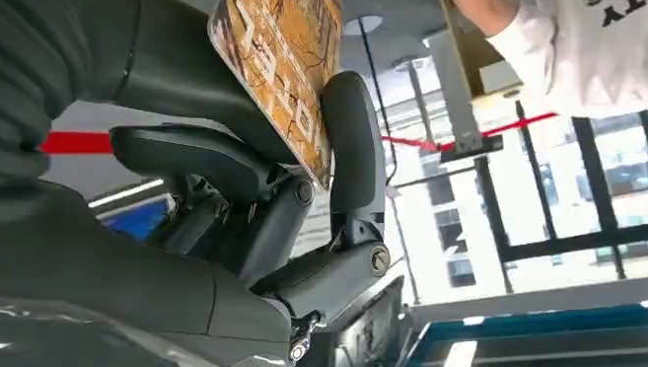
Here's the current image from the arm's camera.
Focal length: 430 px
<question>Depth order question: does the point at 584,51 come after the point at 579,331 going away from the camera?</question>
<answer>no</answer>
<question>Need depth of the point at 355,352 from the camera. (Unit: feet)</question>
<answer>9.2 feet</answer>
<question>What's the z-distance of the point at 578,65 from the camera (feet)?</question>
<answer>2.7 feet</answer>
